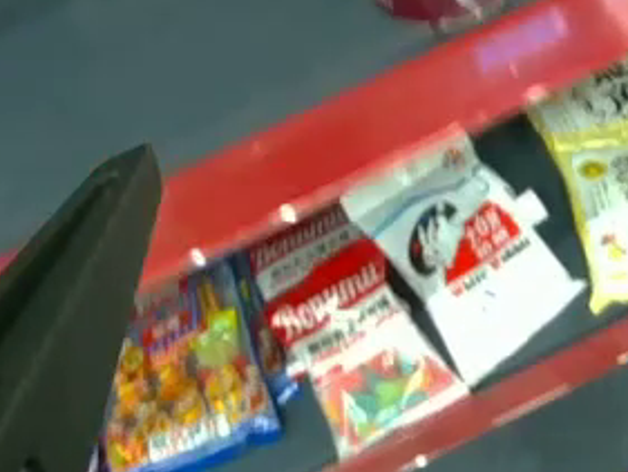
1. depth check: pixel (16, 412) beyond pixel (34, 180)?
Nope
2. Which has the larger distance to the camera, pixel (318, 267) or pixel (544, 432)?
Pixel (544, 432)
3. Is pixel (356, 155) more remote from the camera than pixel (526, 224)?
Nope
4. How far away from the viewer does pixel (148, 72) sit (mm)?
345 millimeters
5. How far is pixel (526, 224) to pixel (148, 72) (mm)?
425 millimeters
